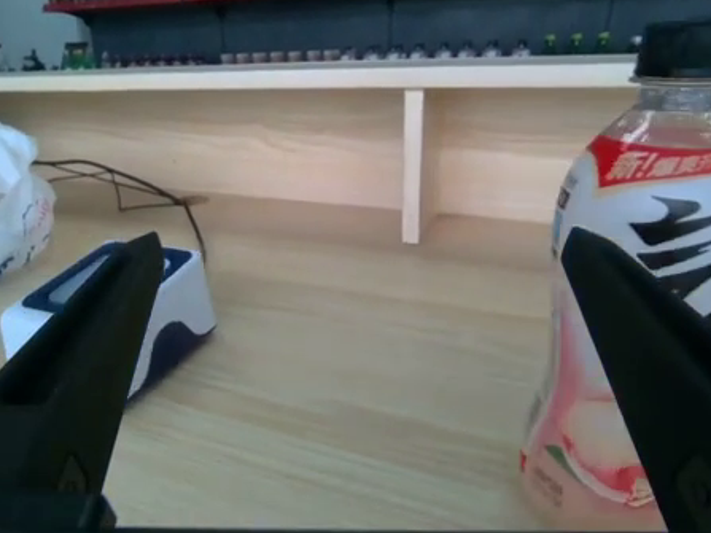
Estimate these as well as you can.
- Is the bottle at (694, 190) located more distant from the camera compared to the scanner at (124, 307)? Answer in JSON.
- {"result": true}
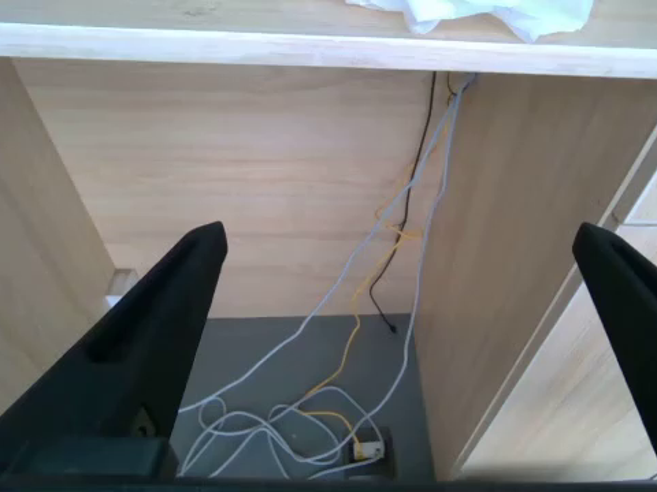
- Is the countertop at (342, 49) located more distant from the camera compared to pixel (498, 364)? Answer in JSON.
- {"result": false}
